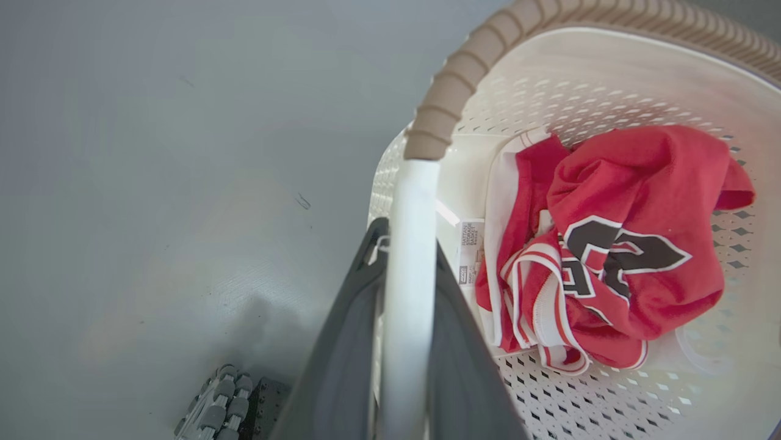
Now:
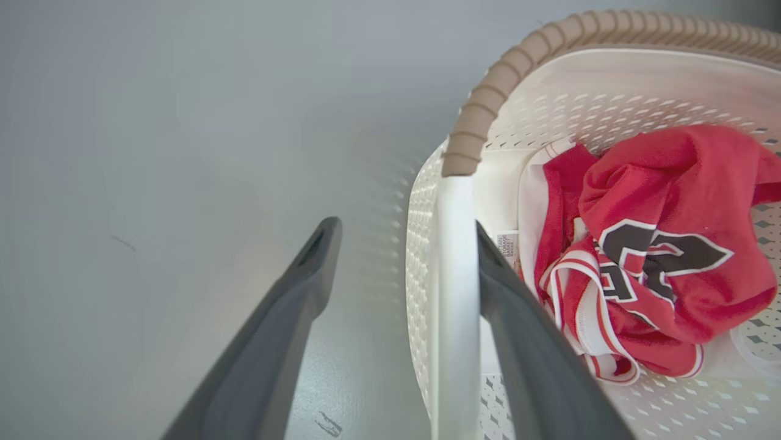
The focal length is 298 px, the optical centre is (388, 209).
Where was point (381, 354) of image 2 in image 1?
[334, 169]
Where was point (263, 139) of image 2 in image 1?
[268, 32]
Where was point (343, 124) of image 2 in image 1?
[314, 29]
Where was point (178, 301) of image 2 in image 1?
[216, 122]
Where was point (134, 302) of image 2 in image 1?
[190, 121]
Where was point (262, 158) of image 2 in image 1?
[267, 43]
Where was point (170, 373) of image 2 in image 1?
[209, 165]
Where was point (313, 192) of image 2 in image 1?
[296, 67]
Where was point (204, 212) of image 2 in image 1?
[233, 71]
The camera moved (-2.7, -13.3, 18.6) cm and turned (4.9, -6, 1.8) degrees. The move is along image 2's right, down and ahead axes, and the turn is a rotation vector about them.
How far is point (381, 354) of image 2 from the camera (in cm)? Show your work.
Same point in image 1: (334, 169)
Lens distortion: small
With the camera's turn undone = (334, 169) rotated by (-4.9, 6, -1.8) degrees = (365, 196)
Disparity in y = 196 - 354 = -158 px
Pixels from centre = 196 - 209 = -13 px
Depth = (focal length × move down - pixels from centre × move ahead) / disparity = (298 × (-13.3) - (-13) × 18.6) / (-158) = (-3963.4 - (-241.8)) / (-158) = -3721.6 / (-158) = 23.6 cm
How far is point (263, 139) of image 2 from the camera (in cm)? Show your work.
Same point in image 1: (268, 32)
Lens distortion: small
With the camera's turn undone = (268, 32) rotated by (-4.9, 6, -1.8) degrees = (303, 73)
Disparity in y = 73 - 139 = -66 px
Pixels from centre = 73 - 209 = -136 px
Depth = (focal length × move down - pixels from centre × move ahead) / disparity = (298 × (-13.3) - (-136) × 18.6) / (-66) = (-3963.4 - (-2529.6)) / (-66) = -1433.8 / (-66) = 21.7 cm
